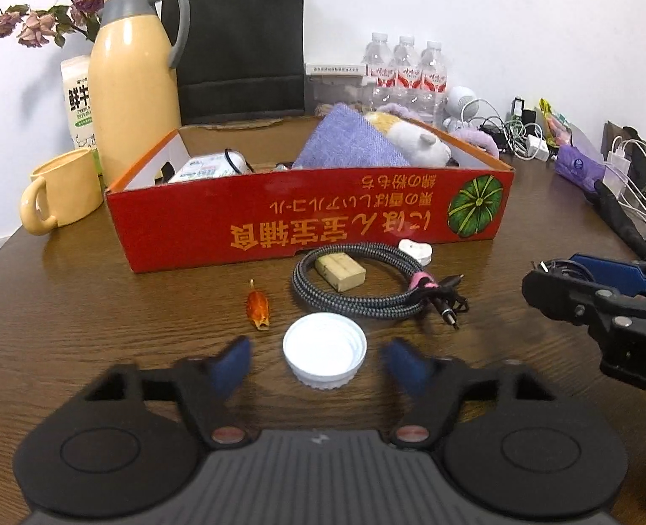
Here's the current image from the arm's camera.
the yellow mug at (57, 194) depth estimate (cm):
26.5
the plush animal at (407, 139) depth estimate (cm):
27.9
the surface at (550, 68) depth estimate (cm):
57.6
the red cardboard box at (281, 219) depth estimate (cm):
21.2
